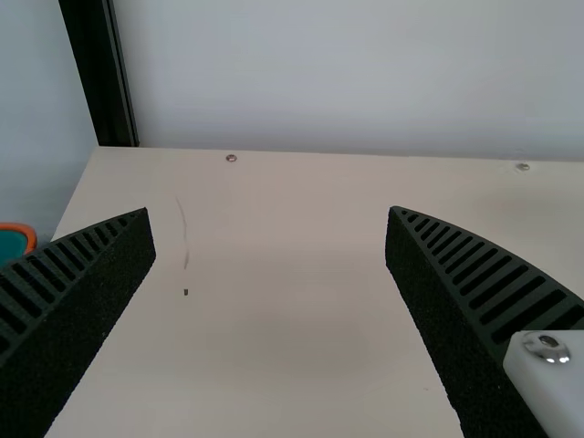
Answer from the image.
closer: pixel (448, 290) or pixel (129, 423) = Pixel (448, 290).
sensor-to-pixel (288, 409) distance = 10.0 inches.
camera depth of pixel (183, 48) = 16.8 inches.
